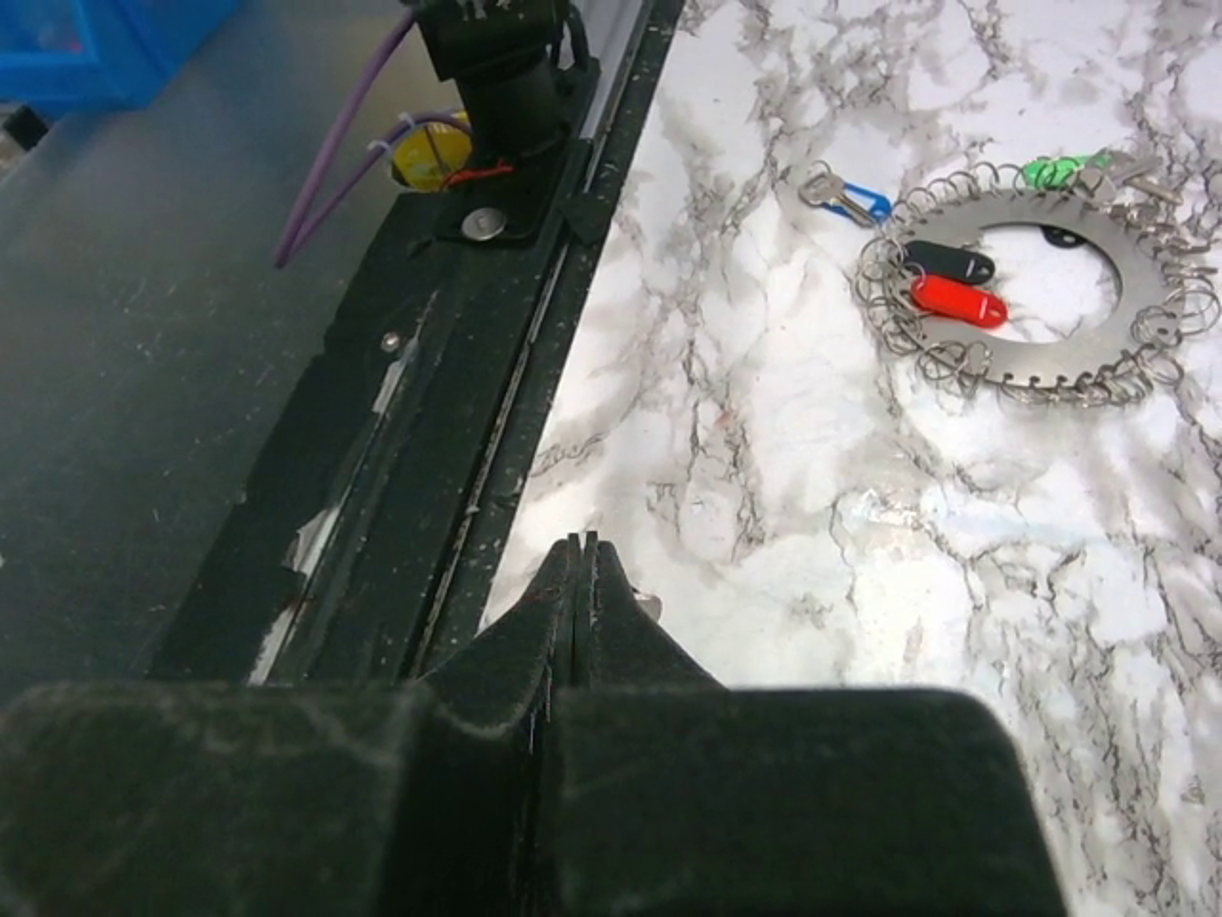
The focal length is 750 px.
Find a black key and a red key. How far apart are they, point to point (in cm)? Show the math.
Black key: at (974, 268), depth ≈ 38.6 cm
Red key: at (944, 297), depth ≈ 37.9 cm
Difference in the image plane ≈ 2.5 cm
Depth difference = 38.6 − 37.9 = 0.7 cm
Straight-line distance = √(difference in the image plane² + depth difference²) = √(2.5² + 0.7²) = 2.6 cm
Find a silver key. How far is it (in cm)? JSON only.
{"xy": [825, 190], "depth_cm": 44.5}
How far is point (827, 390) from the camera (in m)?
0.370
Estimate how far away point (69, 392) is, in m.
0.463
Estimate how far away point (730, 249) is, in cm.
43.4
